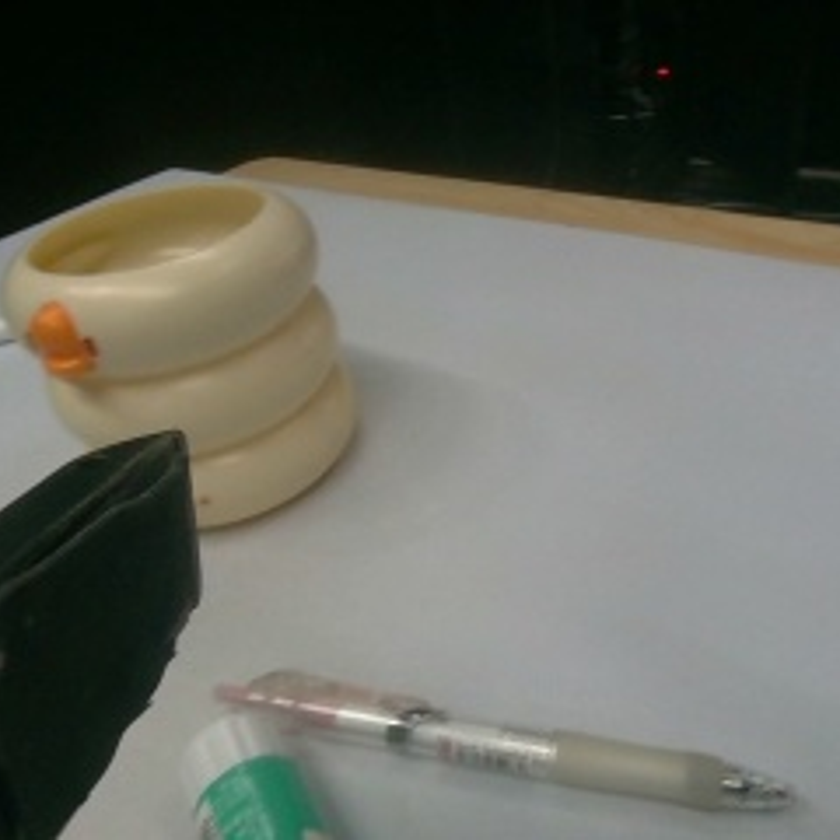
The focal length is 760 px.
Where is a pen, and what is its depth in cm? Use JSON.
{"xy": [575, 761], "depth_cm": 18.0}
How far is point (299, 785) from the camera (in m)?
0.174
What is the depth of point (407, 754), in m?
0.195
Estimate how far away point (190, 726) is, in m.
0.210
